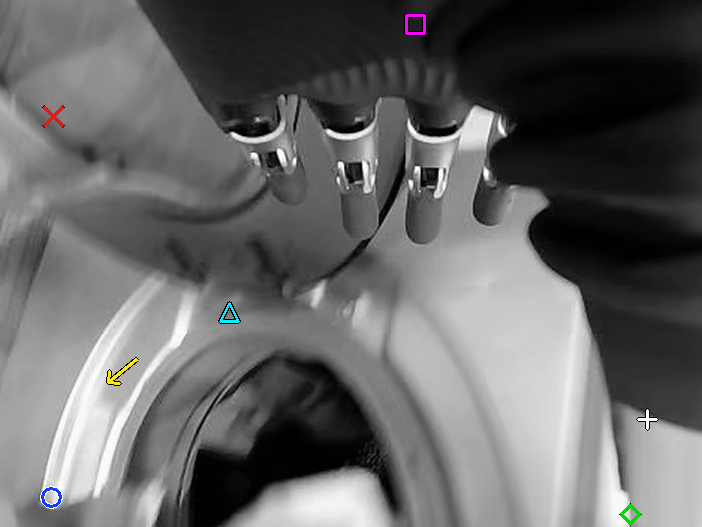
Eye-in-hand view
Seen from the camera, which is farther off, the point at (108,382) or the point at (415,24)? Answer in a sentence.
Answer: The point at (108,382) is deeper.
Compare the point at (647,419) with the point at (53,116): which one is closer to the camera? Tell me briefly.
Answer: Looks like the point at (647,419).
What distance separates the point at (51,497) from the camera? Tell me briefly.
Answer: Roughly 427 mm from the viewpoint.
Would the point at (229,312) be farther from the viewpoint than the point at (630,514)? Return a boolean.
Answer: True
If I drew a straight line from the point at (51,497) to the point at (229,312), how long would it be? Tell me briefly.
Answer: Somewhere around 232 mm.
